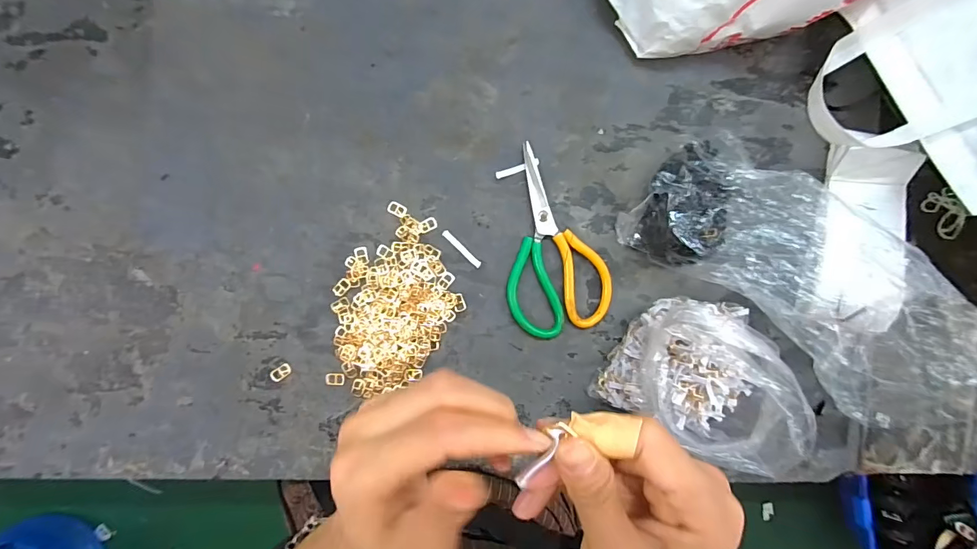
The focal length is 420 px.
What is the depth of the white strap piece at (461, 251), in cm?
43.0
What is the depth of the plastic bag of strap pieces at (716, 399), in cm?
39.4
